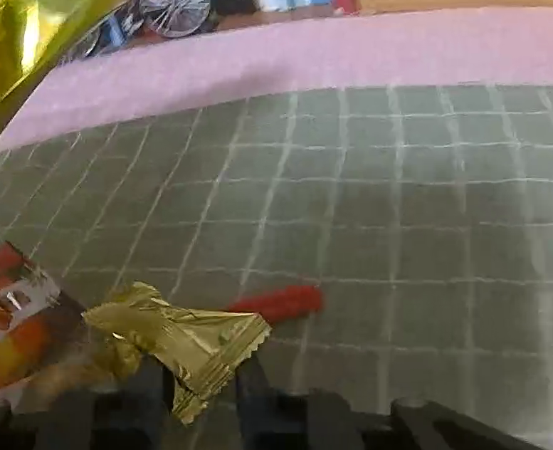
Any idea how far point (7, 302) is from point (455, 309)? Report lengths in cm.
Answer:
17.7 cm.
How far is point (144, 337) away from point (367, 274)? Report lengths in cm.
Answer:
10.9 cm.
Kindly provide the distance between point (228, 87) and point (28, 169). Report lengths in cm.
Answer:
14.4 cm.
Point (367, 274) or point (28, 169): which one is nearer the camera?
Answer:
Point (367, 274).
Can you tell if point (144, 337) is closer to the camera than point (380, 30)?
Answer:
Yes.
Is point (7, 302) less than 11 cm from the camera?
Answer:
No.
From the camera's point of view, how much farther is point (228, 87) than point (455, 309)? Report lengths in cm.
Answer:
16.5 cm.
